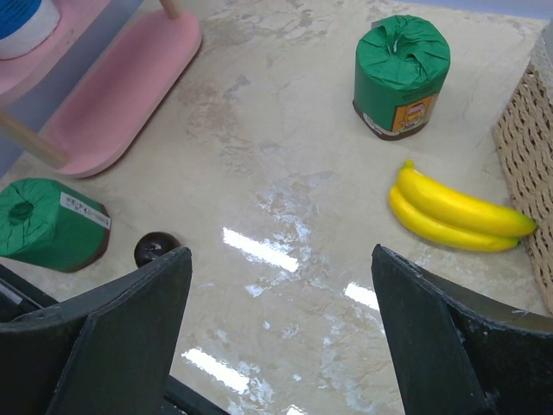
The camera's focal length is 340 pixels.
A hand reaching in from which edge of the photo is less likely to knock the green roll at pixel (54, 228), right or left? Right
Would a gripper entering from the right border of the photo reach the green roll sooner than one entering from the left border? No
